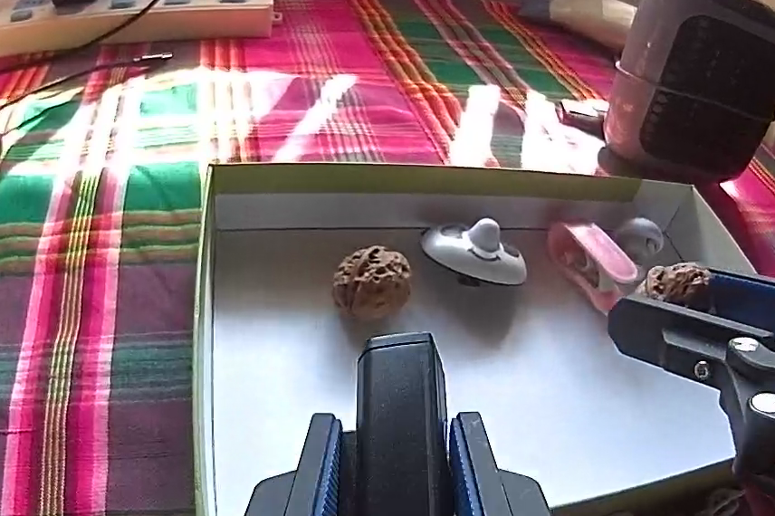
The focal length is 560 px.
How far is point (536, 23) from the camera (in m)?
0.494
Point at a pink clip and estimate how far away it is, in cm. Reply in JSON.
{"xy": [590, 254], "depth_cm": 22.7}
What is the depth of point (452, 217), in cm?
24.8
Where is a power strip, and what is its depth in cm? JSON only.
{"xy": [115, 17], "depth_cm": 32.2}
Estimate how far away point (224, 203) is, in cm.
21.7
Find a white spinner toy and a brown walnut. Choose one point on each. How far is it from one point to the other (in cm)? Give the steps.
White spinner toy: pixel (474, 253), depth ≈ 21.4 cm
Brown walnut: pixel (373, 281), depth ≈ 19.5 cm
Difference across the image ≈ 4.0 cm
Depth difference = 21.4 - 19.5 = 1.9 cm
Straight-line distance = √(difference across the image² + depth difference²) = √(4.0² + 1.9²) = 4.4 cm
